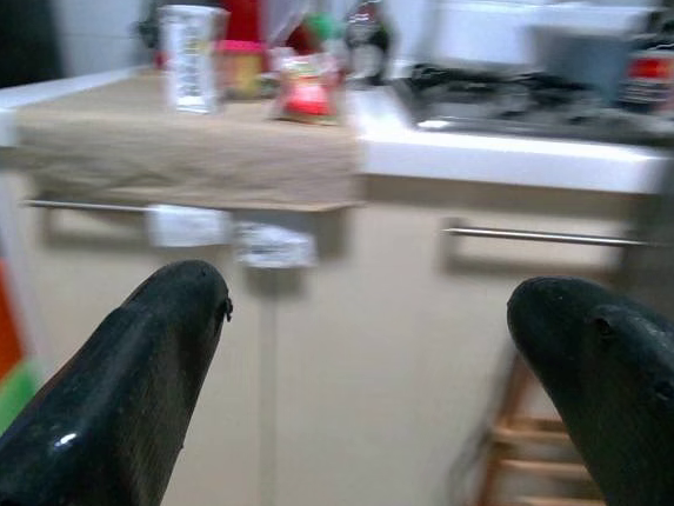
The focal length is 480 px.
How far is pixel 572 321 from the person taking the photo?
3.17 inches

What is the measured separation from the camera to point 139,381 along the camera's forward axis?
0.062 meters

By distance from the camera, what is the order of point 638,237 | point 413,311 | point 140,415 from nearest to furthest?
point 140,415
point 638,237
point 413,311

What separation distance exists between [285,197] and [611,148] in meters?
0.342

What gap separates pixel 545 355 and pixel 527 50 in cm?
82.5

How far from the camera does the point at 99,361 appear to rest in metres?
0.062

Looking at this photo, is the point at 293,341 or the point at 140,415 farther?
the point at 293,341

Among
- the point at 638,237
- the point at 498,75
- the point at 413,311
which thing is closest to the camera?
the point at 638,237

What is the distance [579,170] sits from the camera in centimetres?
46.9

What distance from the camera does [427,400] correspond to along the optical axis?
61.2cm

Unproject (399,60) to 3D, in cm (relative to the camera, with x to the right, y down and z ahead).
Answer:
(12.6, -38.8, 95.7)

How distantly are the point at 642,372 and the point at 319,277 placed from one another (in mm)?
478

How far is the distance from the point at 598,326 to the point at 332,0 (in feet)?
3.142

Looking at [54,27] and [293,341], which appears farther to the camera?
[54,27]

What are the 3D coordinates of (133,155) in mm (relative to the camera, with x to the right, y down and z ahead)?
(-197, -94, 460)

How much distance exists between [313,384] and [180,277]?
0.544m

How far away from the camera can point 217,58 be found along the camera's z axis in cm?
50.0

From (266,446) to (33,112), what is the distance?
49.3 cm

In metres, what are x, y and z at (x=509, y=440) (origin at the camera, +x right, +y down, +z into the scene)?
(0.215, 0.233, 0.590)

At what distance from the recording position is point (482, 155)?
0.467 metres

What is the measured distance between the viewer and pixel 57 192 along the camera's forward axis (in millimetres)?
485

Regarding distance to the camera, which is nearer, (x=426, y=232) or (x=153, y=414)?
(x=153, y=414)

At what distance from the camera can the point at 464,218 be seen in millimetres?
502
